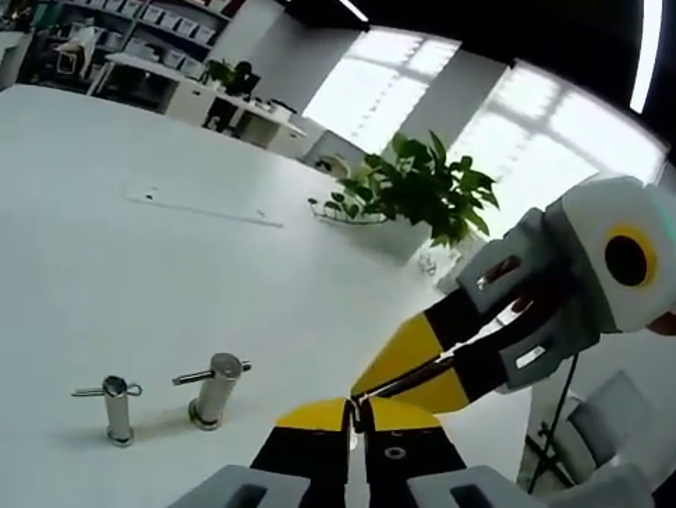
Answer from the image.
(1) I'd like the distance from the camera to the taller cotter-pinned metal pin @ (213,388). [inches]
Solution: 6 in
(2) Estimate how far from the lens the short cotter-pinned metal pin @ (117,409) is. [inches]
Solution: 4 in
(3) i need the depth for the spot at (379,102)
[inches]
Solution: 126 in
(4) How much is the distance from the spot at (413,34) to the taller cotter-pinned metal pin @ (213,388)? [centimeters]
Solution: 422 cm
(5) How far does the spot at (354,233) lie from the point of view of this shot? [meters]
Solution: 0.78 m
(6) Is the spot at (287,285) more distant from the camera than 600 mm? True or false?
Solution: false
